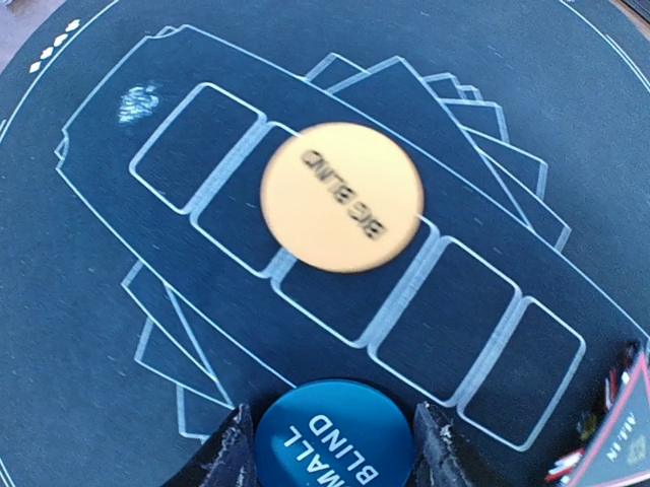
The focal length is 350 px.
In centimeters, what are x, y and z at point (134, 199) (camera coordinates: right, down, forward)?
(-7.0, -1.5, 11.0)

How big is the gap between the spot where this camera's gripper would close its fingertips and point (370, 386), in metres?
0.016

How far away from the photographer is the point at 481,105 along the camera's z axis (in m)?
0.116

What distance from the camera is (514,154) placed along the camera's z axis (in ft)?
0.366

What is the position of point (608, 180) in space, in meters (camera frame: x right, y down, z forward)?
(0.116, -0.026, 0.110)

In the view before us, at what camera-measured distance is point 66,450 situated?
90 millimetres

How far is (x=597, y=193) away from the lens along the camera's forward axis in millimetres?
109

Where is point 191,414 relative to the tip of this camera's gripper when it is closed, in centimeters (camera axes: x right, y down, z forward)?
(-4.6, 0.1, 0.3)

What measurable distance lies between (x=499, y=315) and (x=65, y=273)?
15.6 centimetres

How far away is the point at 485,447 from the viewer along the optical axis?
9.1 centimetres

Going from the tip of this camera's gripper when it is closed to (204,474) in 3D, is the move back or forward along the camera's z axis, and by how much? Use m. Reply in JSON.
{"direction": "back", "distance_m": 0.034}

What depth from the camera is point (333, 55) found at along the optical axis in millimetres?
121

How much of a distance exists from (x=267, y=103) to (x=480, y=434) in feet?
0.444

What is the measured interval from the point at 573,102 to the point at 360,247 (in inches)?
4.63

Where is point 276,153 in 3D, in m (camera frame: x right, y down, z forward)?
(-0.018, -0.029, 0.110)

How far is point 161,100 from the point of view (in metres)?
0.118

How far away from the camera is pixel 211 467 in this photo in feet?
0.199

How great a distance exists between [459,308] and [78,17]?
24.5 cm

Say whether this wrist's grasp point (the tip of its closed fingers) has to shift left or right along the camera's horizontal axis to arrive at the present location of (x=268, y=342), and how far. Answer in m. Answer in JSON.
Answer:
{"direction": "left", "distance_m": 0.020}

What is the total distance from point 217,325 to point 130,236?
0.045 metres

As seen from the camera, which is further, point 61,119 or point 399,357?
point 61,119

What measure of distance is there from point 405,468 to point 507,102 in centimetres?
13.5

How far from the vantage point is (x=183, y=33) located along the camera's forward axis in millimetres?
126
